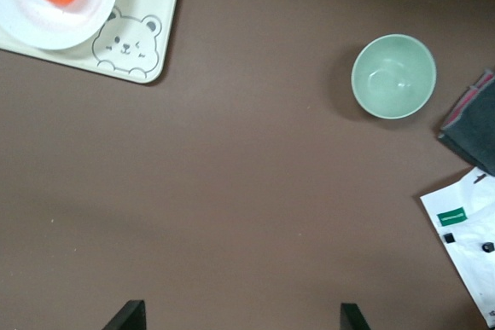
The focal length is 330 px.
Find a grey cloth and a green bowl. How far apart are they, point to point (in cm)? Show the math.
Grey cloth: at (493, 124), depth ~ 51.6 cm
Green bowl: at (393, 76), depth ~ 52.0 cm
Gap in the image plane ~ 17.5 cm
Depth gap = 52.0 - 51.6 = 0.4 cm
Distance = sqrt(gap in the image plane**2 + depth gap**2) = sqrt(17.5**2 + 0.4**2) = 17.5 cm
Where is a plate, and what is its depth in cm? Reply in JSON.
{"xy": [44, 25], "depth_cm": 55.3}
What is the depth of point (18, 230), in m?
0.601
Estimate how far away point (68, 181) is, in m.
0.585
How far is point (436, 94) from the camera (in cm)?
53.1
